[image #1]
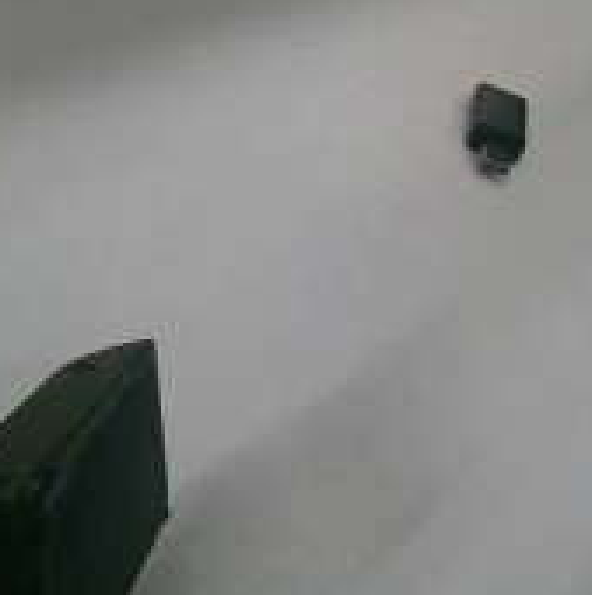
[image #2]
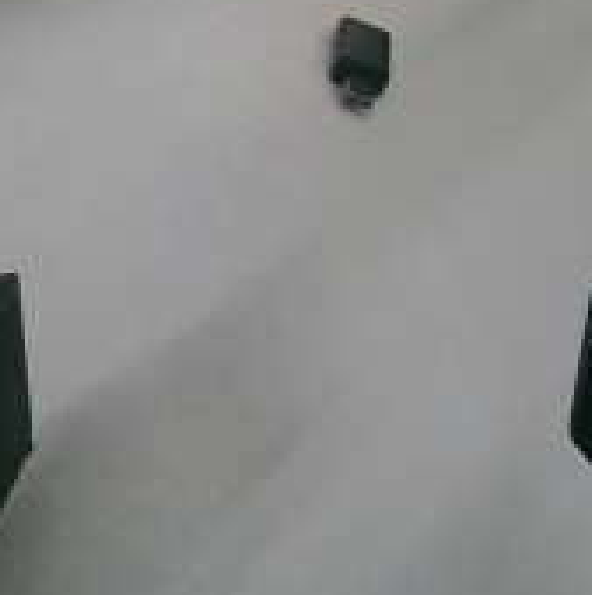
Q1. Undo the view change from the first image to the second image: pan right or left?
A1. left

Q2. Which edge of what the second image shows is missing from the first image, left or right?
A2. right

